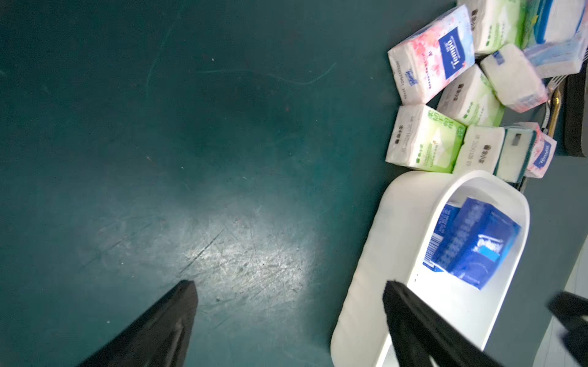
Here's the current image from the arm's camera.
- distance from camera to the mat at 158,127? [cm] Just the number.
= 13.0
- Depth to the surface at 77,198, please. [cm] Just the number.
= 12.1
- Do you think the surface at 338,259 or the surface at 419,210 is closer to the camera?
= surface at 419,210
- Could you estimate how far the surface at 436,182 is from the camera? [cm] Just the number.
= 16.3
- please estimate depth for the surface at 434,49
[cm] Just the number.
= 17.3
